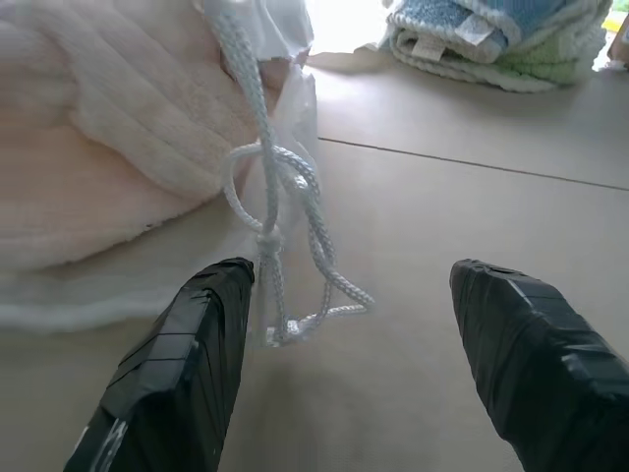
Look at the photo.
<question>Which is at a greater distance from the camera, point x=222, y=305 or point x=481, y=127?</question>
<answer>point x=481, y=127</answer>
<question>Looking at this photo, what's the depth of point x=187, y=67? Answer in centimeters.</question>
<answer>12.5</answer>
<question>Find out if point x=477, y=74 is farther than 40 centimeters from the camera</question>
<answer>no</answer>
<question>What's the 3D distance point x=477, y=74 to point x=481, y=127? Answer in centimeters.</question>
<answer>6.3</answer>
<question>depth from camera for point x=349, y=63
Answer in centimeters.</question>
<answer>29.5</answer>
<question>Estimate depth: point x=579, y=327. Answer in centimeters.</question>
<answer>6.3</answer>
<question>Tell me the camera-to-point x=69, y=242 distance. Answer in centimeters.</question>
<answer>12.6</answer>
